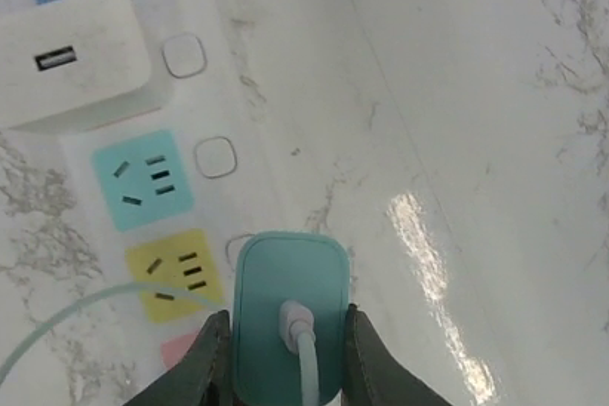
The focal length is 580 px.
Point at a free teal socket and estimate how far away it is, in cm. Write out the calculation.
Position in the image: (140, 171)
Edge pixels: (129, 139), (156, 221)
Size in pixels = sqrt((156 - 129)^2 + (221 - 139)^2) = 86 px
Real size ≈ 3.4 cm
Depth = focal length * real size / size in pixels = 580 * 3.4 / 86 = 22.9 cm
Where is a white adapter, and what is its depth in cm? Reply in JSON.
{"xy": [61, 65], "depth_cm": 17.6}
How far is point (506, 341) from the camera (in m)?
0.293
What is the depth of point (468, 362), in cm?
29.3
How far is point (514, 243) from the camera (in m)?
0.286
